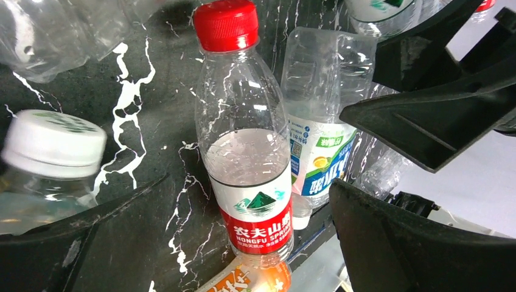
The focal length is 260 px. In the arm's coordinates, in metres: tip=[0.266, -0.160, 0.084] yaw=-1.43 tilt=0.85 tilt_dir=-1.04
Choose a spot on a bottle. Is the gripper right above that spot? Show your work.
Bottle: at (241, 118)
Going straight down, the gripper lands at: (224, 165)
Error right in the image ≈ 0.011 m
Error up in the image ≈ 0.030 m
Image right, in the arm's axes = (cos(yaw), sin(yaw)) = (cos(-1.43), sin(-1.43)) = (0.140, -0.990)
Image up, in the arm's axes = (-sin(yaw), cos(yaw)) = (0.990, 0.140)
Move = error right × image right + error up × image up = 0.011 × (0.140, -0.990) + 0.030 × (0.990, 0.140) = (0.031, -0.007) m
Goal = tip + move = (0.266, -0.160) + (0.031, -0.007) = (0.297, -0.167) m
Length of the move = √(0.031² + (-0.007)²) = 0.032 m
Lined up (within 0.02 m)? 0.032 ≥ 0.02, so no
